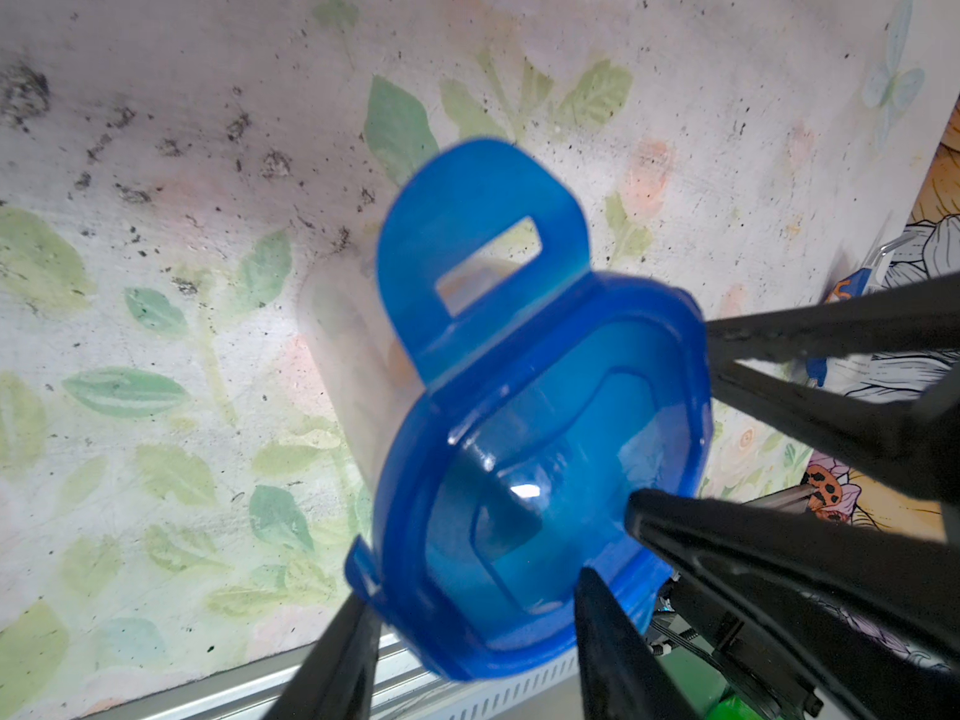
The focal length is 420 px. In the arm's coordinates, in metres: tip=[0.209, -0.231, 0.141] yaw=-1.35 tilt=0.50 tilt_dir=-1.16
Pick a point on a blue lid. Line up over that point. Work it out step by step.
Blue lid: at (452, 584)
Going straight down, the gripper lands at: (483, 596)
Gap right in the image ≈ -0.007 m
Gap up in the image ≈ 0.008 m
Image right, in the arm's axes = (cos(yaw), sin(yaw)) = (cos(-1.35), sin(-1.35)) = (0.219, -0.976)
Image up, in the arm's axes = (-sin(yaw), cos(yaw)) = (0.976, 0.219)
Move = gap right × image right + gap up × image up = -0.007 × (0.219, -0.976) + 0.008 × (0.976, 0.219) = (0.006, 0.009) m
New position = tip + move = (0.209, -0.231) + (0.006, 0.009) = (0.215, -0.222) m
Distance to move = √(0.006² + 0.009²) = 0.011 m
Lined up before moving (within 0.02 m)? 0.011 < 0.02, so yes
